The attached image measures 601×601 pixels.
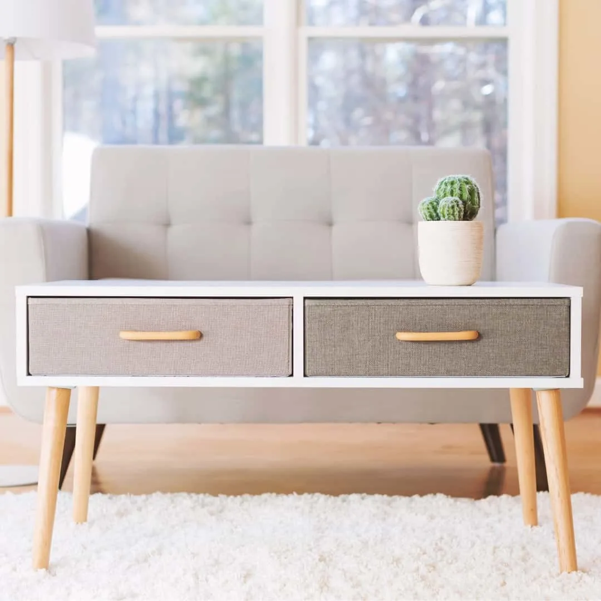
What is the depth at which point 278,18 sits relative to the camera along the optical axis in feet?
10.2

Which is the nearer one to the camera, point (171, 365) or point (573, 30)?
point (171, 365)

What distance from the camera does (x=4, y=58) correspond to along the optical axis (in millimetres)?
2594

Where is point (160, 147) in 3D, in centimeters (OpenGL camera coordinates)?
(-41, 45, -231)

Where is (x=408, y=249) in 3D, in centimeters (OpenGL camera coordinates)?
(30, 15, -224)

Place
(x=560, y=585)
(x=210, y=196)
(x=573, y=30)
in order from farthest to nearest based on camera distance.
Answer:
(x=573, y=30) > (x=210, y=196) > (x=560, y=585)

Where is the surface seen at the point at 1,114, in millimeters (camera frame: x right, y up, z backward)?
(-1171, 730, -3107)

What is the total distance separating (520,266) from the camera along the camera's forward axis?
2.00 meters

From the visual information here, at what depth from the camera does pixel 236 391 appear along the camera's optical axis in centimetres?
186

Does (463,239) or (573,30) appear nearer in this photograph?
(463,239)

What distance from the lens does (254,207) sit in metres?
2.26

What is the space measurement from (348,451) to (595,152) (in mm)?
1560

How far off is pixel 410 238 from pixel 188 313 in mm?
1078

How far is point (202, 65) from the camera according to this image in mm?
3160

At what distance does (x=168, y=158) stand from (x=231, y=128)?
0.94 meters

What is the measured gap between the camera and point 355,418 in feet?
6.10

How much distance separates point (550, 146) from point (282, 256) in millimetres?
1370

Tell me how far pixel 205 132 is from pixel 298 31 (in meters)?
0.54

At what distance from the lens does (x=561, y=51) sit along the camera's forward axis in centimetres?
303

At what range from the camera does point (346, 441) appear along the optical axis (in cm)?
253

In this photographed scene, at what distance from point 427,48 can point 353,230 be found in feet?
4.13

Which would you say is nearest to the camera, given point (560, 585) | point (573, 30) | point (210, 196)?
point (560, 585)

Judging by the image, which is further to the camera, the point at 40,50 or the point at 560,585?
the point at 40,50
